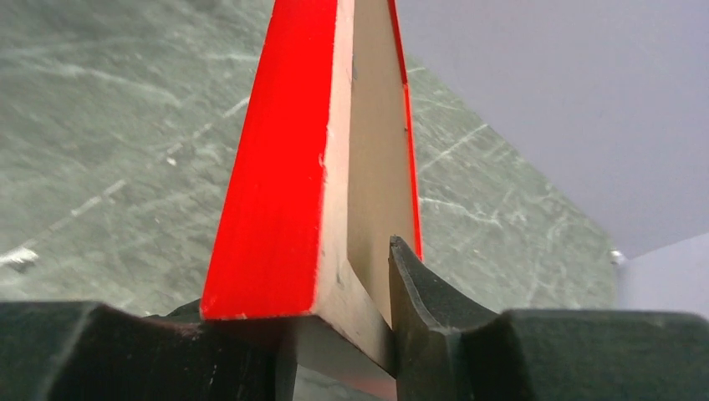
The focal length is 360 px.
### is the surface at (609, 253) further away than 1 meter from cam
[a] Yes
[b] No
b

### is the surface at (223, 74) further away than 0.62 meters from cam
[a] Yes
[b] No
b

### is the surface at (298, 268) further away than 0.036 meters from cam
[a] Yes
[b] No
a

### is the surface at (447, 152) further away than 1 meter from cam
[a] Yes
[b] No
b

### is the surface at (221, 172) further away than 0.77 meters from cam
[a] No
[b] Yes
a

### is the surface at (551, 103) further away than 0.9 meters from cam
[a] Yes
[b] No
b

